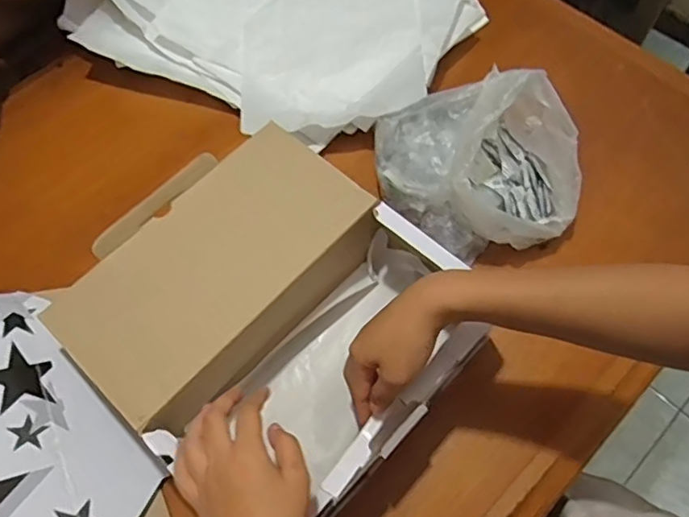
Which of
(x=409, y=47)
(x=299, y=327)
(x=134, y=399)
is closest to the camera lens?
(x=134, y=399)

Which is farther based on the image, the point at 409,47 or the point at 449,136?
the point at 409,47

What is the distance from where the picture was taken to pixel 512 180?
57.6cm

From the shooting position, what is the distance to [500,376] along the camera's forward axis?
0.544 metres

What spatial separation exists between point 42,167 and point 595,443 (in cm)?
67.8

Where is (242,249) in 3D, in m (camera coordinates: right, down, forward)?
(-0.095, -0.009, 0.531)

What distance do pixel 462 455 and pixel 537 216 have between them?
24.8cm

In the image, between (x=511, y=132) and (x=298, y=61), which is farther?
(x=298, y=61)

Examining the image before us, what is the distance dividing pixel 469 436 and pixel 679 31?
4.471 ft

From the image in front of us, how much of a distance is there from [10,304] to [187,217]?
185mm

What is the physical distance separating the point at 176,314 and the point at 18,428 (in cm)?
15.5

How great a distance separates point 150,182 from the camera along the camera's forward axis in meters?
0.639

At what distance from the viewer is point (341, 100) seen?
0.652 metres

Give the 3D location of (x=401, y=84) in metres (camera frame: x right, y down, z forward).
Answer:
(0.064, -0.196, 0.636)

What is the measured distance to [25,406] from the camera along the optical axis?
491 mm

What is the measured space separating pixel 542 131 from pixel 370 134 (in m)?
0.193

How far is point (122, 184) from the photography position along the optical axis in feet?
2.097

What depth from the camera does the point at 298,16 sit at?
0.719 m

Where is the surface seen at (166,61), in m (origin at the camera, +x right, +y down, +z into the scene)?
(-0.214, -0.237, 0.693)

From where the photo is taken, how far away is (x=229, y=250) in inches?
20.87

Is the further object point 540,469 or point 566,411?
point 566,411

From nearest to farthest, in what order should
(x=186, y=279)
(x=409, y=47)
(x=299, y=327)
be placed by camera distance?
(x=186, y=279) < (x=299, y=327) < (x=409, y=47)

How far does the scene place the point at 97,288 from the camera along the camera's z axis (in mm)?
503
